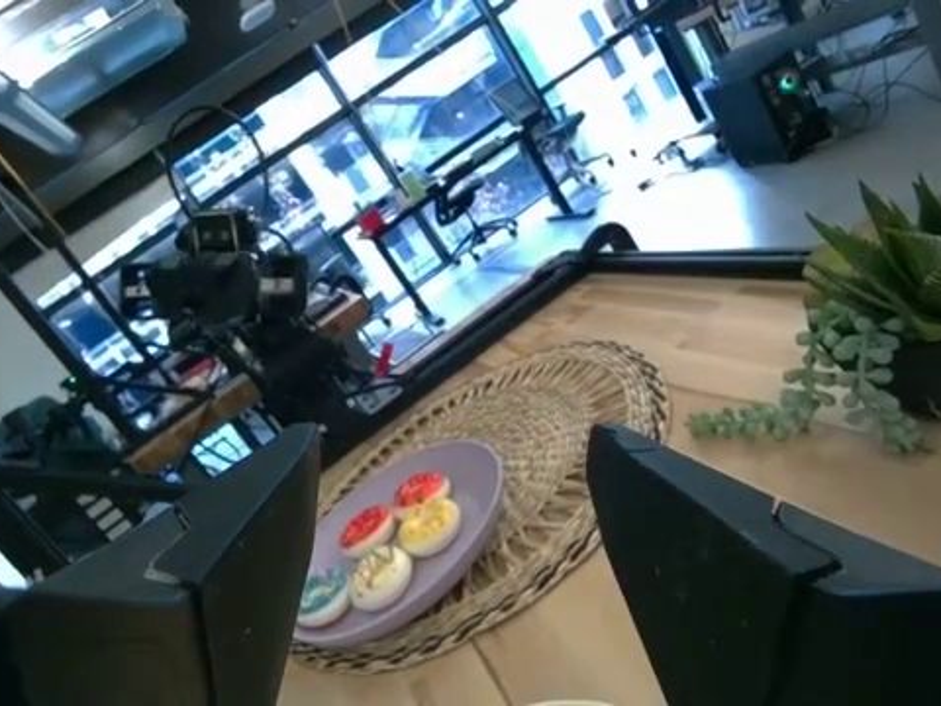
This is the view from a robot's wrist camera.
- In the direction the gripper is pointing, how far off is the donut at (x=385, y=567)? (in cm) Number only.
= 25.6
- How far across, left or right, is the donut at (x=385, y=567) from the jaws? (in cm)
= left 2.5
- Quick one: in the hand's frame, is the donut at (x=385, y=567) up or down from the tool line, and how far? (in cm)
= down 23.5
